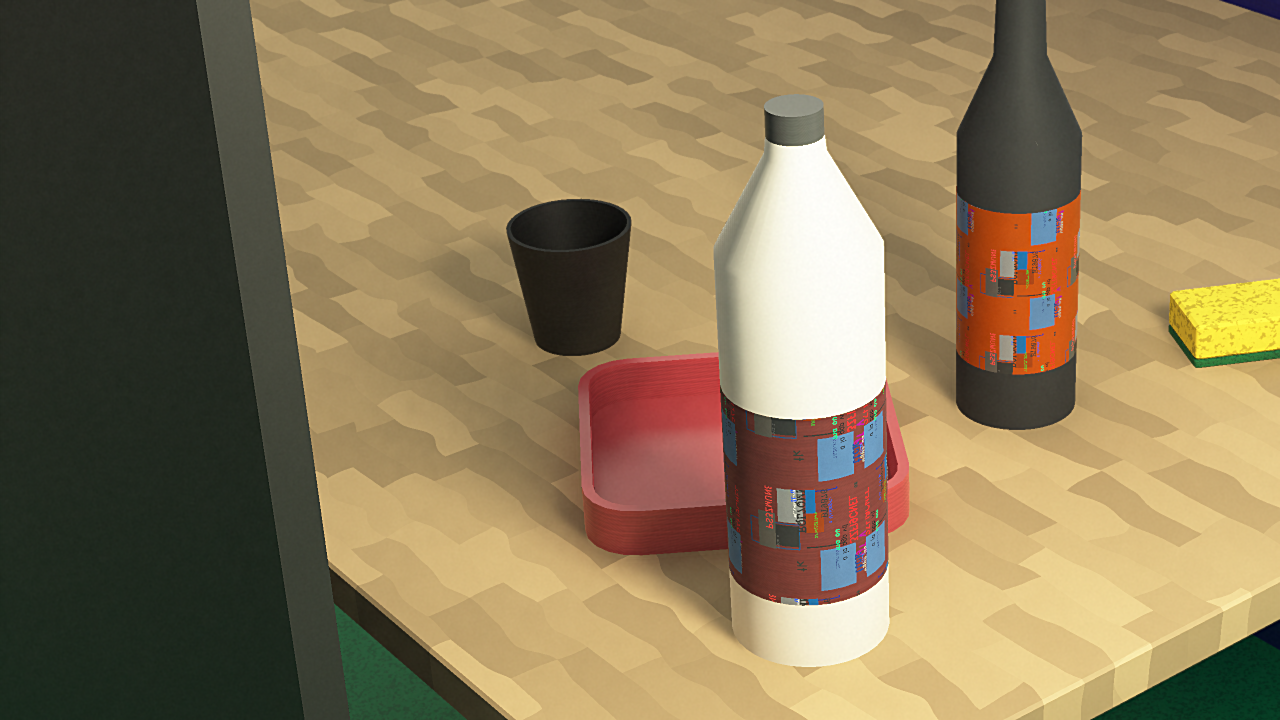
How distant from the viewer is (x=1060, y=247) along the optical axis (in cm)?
150.8

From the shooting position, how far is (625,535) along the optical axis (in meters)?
1.452

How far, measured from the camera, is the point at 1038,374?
154.3 centimetres

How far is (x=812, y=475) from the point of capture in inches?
50.78

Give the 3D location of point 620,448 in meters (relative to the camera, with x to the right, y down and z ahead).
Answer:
(-0.012, 0.056, 1.563)

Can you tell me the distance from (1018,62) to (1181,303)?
0.254m

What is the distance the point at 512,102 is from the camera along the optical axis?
209.9 cm

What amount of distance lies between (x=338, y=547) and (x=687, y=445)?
0.762ft

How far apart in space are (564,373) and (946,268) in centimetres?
30.0

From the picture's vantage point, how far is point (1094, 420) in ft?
5.135

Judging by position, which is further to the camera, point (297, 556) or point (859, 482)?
point (859, 482)

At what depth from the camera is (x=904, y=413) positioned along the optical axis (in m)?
1.587

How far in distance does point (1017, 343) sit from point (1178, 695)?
0.944 metres

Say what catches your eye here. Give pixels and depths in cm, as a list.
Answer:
- bottle (803, 402): 127.0 cm

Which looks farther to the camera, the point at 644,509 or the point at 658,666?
the point at 644,509

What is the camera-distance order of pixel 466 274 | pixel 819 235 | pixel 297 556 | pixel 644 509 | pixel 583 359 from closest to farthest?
pixel 297 556 < pixel 819 235 < pixel 644 509 < pixel 583 359 < pixel 466 274

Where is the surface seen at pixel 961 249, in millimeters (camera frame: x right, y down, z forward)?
(199, -68, 1530)

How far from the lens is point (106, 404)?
1.085 m
